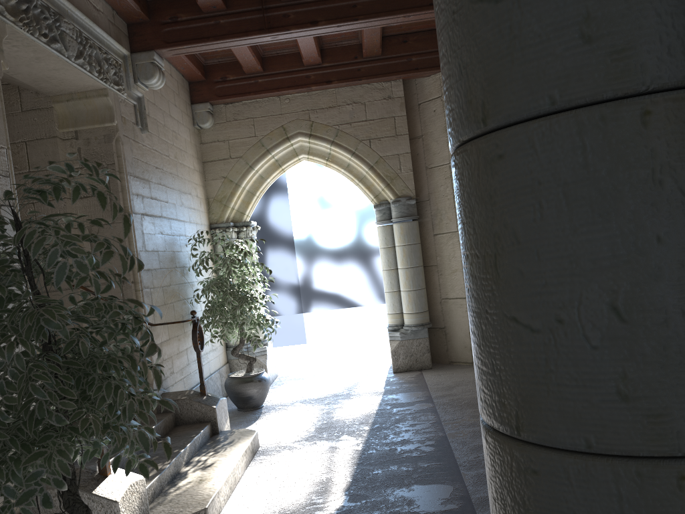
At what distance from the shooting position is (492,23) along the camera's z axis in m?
0.42

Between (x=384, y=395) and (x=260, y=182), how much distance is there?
2.61m

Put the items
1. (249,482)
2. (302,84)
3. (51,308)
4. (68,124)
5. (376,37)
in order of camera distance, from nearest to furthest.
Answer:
(51,308), (249,482), (68,124), (376,37), (302,84)

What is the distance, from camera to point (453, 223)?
5.94 m

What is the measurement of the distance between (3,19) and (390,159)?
380 cm

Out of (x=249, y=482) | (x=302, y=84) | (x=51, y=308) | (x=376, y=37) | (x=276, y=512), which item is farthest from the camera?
(x=302, y=84)

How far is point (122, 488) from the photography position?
263 centimetres

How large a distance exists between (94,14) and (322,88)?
8.18 feet

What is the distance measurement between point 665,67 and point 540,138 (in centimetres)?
8

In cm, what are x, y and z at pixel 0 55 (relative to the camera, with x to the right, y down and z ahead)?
(-161, -108, 278)

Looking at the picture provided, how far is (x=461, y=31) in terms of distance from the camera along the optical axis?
17.6 inches

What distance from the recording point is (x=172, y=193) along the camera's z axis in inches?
198

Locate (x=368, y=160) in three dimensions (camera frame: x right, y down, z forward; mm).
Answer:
(261, -1251, 5998)

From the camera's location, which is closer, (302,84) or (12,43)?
(12,43)

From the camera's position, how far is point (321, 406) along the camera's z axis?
16.5 feet

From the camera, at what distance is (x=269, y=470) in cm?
358

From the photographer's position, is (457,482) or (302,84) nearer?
(457,482)

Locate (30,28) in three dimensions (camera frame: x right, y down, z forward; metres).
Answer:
(-1.59, -1.31, 3.02)

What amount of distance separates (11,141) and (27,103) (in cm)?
28

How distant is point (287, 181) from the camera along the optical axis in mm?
7917

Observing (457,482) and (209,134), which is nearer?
(457,482)

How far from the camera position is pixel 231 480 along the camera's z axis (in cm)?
330

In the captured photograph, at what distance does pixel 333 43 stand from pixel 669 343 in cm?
594
